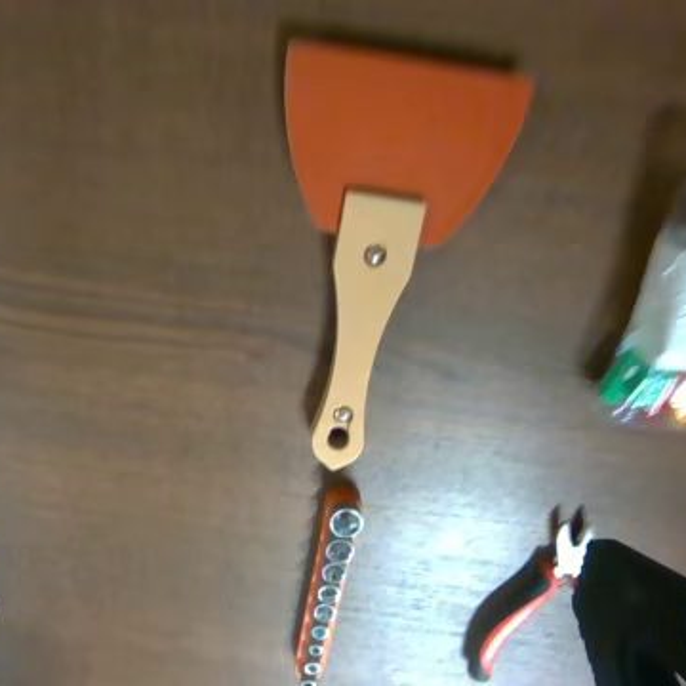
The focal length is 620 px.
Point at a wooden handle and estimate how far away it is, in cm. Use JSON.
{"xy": [383, 218], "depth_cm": 26.0}
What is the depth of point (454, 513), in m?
0.320
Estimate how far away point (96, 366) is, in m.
0.303
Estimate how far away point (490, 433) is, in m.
0.305
